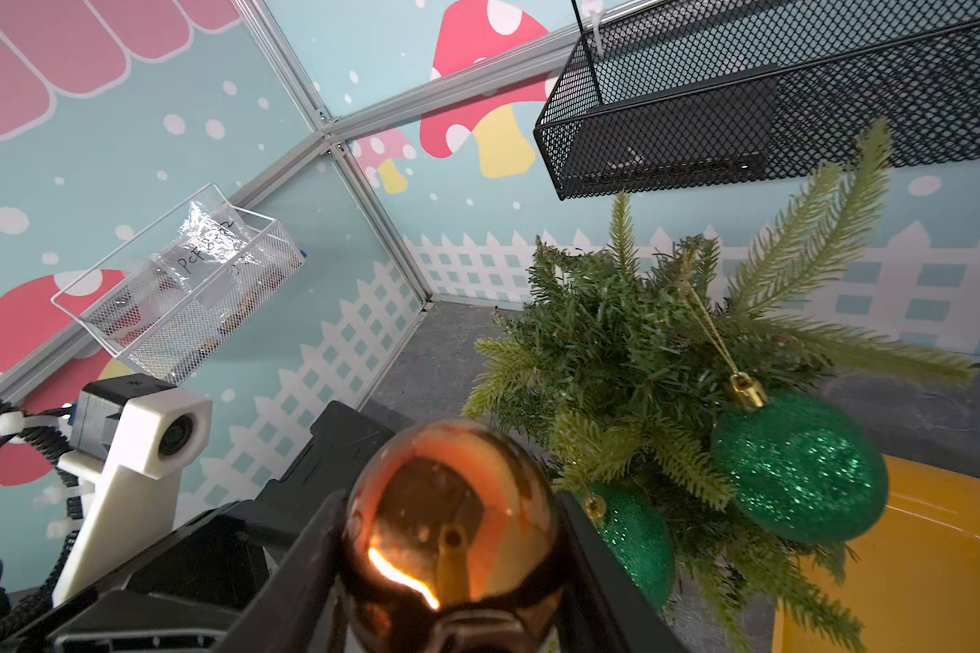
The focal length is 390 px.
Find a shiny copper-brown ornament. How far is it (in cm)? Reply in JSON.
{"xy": [454, 544], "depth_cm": 7.1}
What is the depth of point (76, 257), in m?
0.520
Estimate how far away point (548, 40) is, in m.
0.443
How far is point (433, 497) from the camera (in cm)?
7.6
